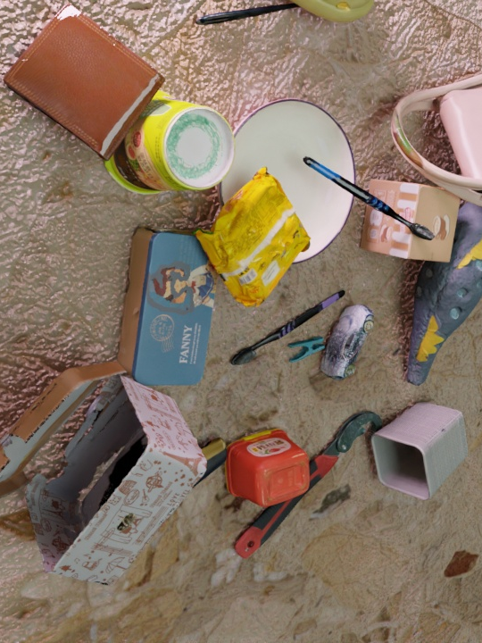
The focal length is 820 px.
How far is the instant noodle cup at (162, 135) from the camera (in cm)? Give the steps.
Opposite edges: (104, 162), (232, 162)
Physical size parallel to the image plane ~ 12.9 cm
Size in the image = 232 - 104 = 128 px
Depth = focal length * physical size / size in the image = 820 * 12.9 / 128 = 82.6 cm
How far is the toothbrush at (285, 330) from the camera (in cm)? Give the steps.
Opposite edges: (230, 363), (344, 295)
Physical size parallel to the image plane ~ 16.8 cm
Size in the image = sqrt((344 - 230)**2 + (363 - 295)**2) = 133 px
Depth = focal length * physical size / size in the image = 820 * 16.8 / 133 = 103.6 cm
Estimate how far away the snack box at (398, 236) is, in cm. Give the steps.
Opposite edges: (364, 215), (455, 227)
Physical size parallel to the image plane ~ 11.9 cm
Size in the image = sqrt((455 - 364)**2 + (227 - 215)**2) = 92 px
Depth = focal length * physical size / size in the image = 820 * 11.9 / 92 = 106.1 cm
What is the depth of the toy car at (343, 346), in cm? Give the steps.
Opposite edges: (361, 304), (330, 377)
Physical size parallel to the image plane ~ 10.3 cm
Size in the image = sqrt((361 - 330)**2 + (377 - 304)**2) = 79 px
Depth = focal length * physical size / size in the image = 820 * 10.3 / 79 = 106.9 cm
